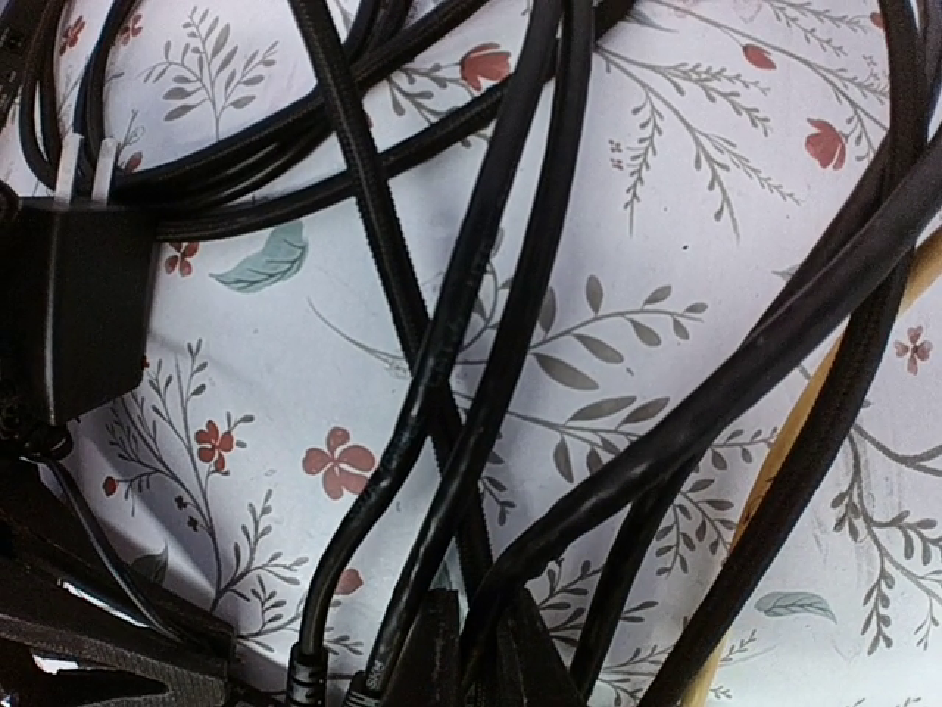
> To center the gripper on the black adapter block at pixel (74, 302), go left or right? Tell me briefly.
Hmm, left.
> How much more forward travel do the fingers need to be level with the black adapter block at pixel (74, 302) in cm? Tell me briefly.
It's 2.3 cm.
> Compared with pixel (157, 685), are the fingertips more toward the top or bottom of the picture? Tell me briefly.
The fingertips are closer to the top edge than pixel (157, 685).
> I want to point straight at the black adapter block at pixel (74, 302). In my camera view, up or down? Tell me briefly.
Up in the wrist-cam view.
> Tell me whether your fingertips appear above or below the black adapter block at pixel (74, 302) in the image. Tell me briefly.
In the image, the fingertips are below the black adapter block at pixel (74, 302).
